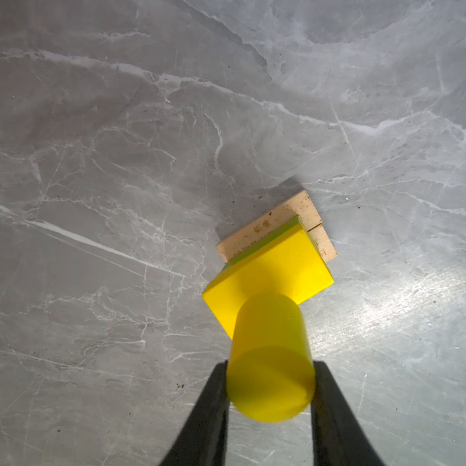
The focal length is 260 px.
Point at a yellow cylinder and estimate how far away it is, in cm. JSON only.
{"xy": [270, 376], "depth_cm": 8.1}
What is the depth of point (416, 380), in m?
0.214
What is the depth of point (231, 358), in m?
0.087
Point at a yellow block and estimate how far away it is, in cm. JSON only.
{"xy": [286, 269], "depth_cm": 12.6}
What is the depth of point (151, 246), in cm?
20.8
